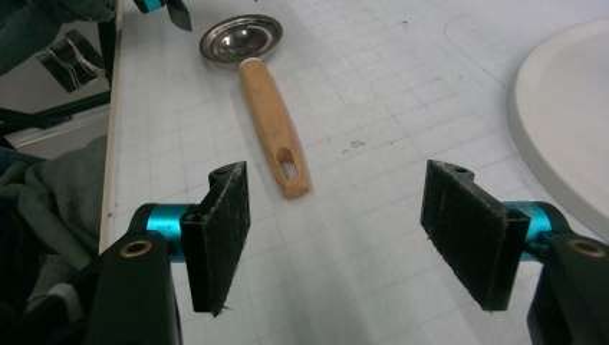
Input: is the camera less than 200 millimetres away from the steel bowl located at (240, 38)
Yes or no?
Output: no
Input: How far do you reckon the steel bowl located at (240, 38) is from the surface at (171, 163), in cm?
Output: roughly 13.6 centimetres
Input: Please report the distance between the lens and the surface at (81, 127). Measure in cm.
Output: The depth is 127.5 centimetres.
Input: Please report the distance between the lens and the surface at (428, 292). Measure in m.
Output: Its depth is about 0.142 metres.
